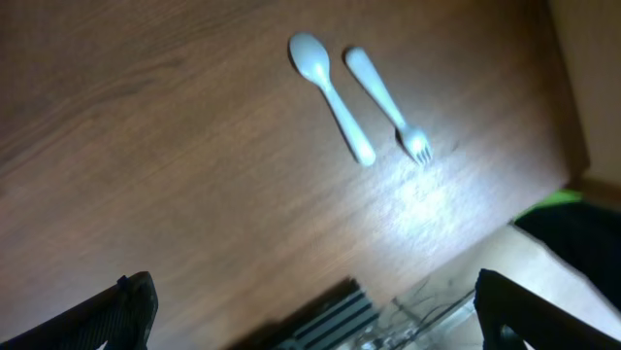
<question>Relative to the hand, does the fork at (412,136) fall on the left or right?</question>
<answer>Should be right.</answer>
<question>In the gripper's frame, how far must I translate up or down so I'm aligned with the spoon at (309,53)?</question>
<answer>Go 2.0 inches up.</answer>
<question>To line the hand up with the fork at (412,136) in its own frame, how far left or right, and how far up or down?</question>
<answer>Go 4.6 inches right and 1.5 inches down.</answer>
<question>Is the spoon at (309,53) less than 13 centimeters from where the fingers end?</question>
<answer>No</answer>
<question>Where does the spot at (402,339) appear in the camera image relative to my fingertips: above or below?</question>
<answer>The spot at (402,339) appears below the fingertips in the camera image.</answer>
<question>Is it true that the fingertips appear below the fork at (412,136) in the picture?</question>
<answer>Yes.</answer>
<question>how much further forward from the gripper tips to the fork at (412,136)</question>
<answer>I'd say 10.6 inches.</answer>
